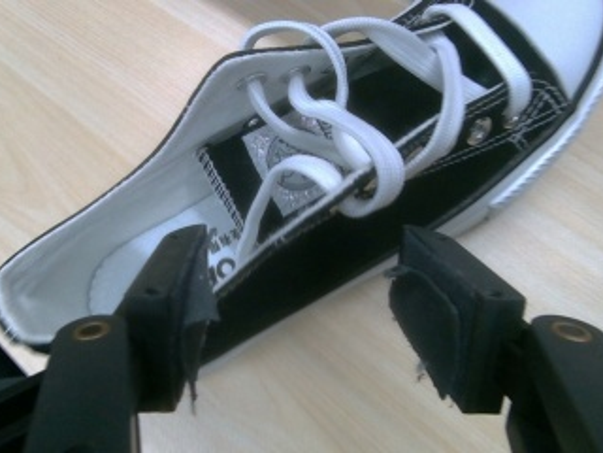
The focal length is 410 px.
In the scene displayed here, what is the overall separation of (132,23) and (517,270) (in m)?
0.240

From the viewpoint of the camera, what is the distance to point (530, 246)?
18.6cm

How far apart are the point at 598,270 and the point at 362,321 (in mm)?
100

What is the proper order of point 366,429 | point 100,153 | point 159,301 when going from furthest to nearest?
point 100,153 > point 366,429 > point 159,301

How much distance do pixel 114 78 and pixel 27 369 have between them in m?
0.160

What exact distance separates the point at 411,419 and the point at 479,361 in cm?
11.3

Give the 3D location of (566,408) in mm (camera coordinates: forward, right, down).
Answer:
(58, 35, 24)

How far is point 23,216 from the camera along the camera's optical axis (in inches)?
8.07

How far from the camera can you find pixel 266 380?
0.588 ft

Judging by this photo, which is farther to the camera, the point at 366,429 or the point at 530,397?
the point at 366,429

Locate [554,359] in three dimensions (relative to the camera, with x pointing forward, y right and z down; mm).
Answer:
(64, 37, 20)

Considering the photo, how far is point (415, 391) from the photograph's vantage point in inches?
6.90

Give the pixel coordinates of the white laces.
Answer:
(357,142)

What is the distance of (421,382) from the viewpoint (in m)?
0.176

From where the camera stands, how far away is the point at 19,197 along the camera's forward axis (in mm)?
208

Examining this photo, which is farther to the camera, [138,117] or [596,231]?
[138,117]

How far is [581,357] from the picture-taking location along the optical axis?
65 millimetres

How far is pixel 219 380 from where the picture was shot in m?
0.180
